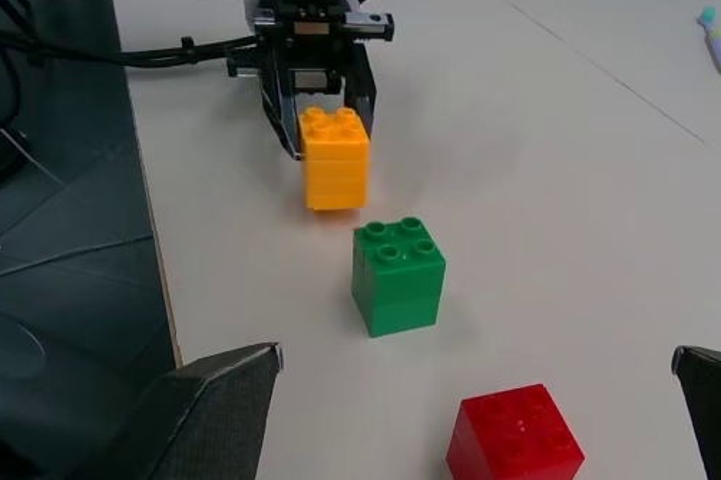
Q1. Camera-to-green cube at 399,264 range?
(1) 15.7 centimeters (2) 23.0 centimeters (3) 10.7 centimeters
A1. 2

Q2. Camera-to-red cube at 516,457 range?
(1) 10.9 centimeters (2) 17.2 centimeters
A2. 2

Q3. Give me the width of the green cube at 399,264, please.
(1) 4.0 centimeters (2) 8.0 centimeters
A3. 1

